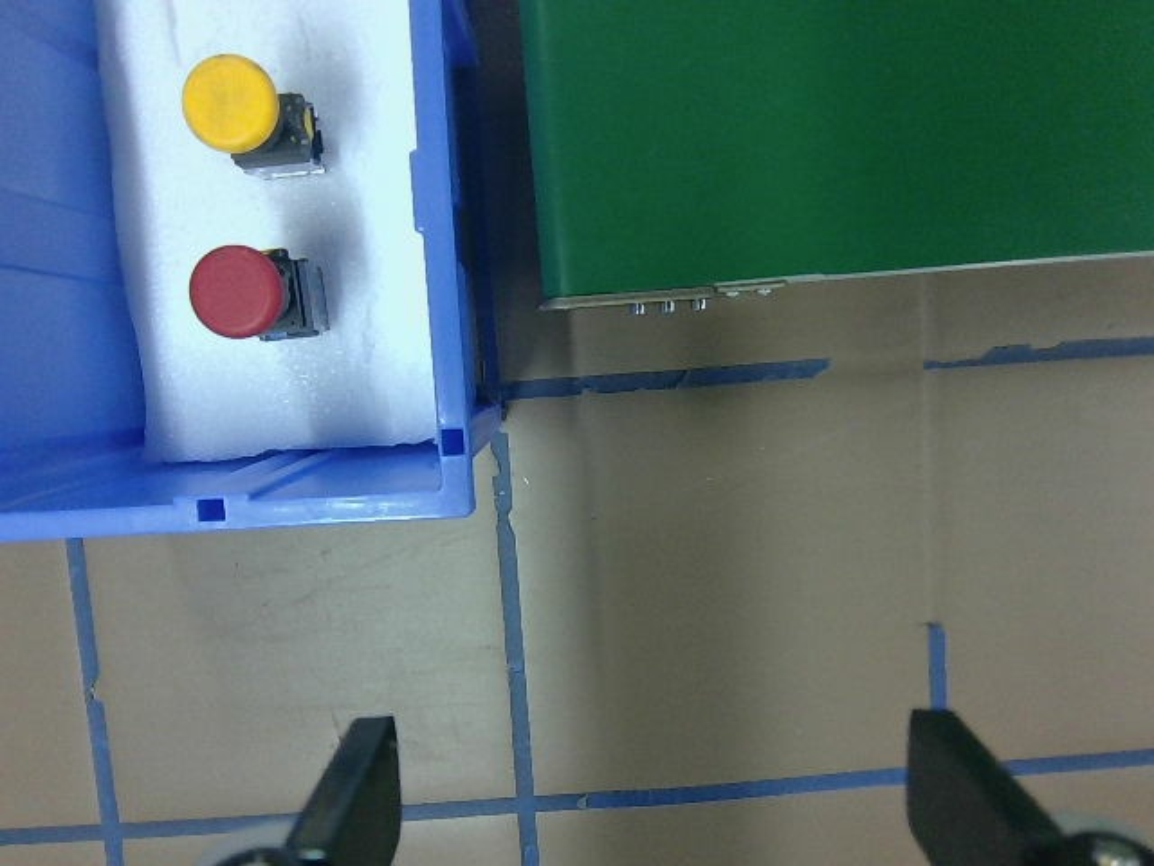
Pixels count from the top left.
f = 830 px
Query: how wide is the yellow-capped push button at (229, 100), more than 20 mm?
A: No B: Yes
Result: B: Yes
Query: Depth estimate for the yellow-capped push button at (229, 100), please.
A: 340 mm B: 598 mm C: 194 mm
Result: A: 340 mm
